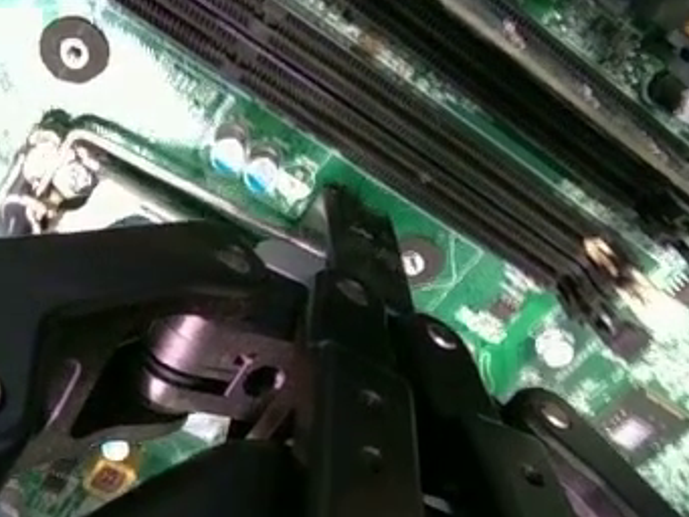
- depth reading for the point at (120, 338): 99 millimeters
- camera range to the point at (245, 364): 118 millimeters
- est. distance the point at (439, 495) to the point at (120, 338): 45 millimeters
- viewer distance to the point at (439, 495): 101 millimeters
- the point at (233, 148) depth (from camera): 145 millimeters
